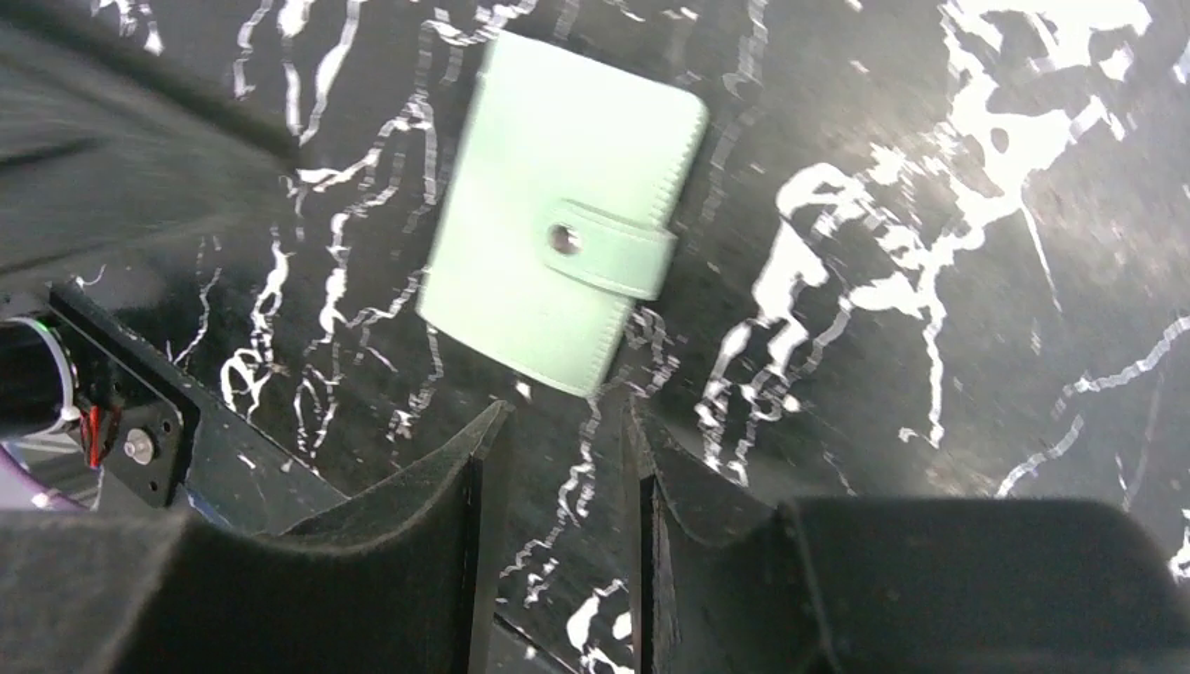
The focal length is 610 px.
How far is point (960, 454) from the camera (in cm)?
18.2
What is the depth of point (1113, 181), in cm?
15.7
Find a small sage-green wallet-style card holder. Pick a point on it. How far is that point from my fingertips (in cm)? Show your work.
Where the fingertips would meet: pixel (563, 415), depth ≈ 14.9 cm
Small sage-green wallet-style card holder: pixel (552, 253), depth ≈ 19.9 cm
Ahead = object depth − fingertip depth = 19.9 − 14.9 = 5.0 cm
Right of the fingertips ≈ -0.7 cm
Down from the fingertips ≈ -4.7 cm
Total distance = √(ahead² + right² + down²) = √(5.0² + (-0.7)² + (-4.7)²) = 6.9 cm
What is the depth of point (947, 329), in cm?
17.8
